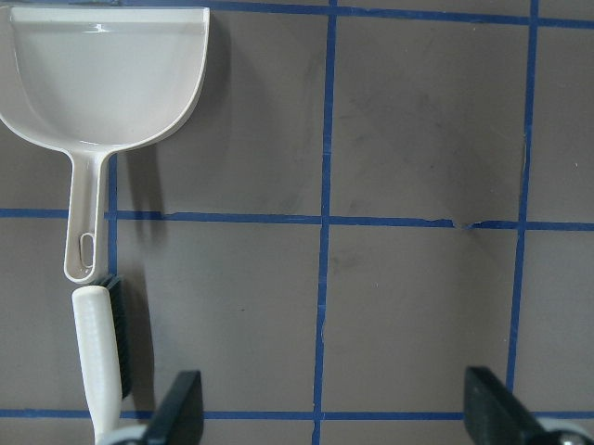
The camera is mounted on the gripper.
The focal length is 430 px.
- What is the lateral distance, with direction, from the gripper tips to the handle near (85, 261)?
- 0.236 m left.
